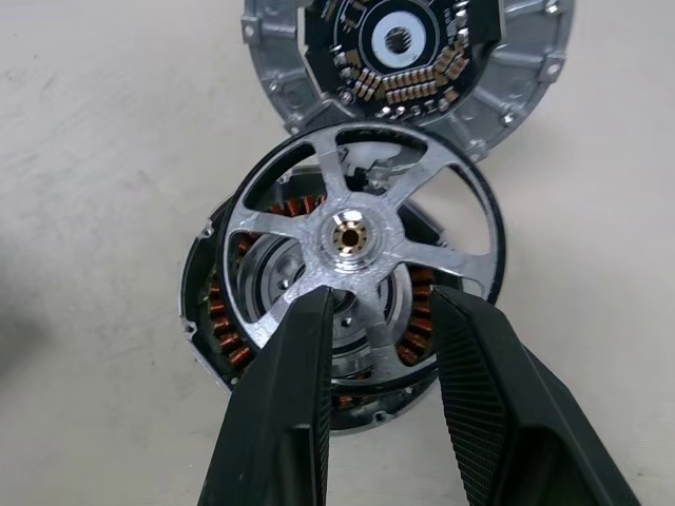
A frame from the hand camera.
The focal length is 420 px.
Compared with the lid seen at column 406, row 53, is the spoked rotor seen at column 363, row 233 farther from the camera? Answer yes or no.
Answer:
No
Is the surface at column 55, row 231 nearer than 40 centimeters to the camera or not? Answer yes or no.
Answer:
Yes
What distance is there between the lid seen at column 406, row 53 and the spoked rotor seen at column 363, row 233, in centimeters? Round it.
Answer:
Approximately 6 centimeters
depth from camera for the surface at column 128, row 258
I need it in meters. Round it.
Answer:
Approximately 0.16 meters
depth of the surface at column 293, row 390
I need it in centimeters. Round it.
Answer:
Approximately 6 centimeters
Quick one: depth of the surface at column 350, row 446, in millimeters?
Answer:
Approximately 132 millimeters
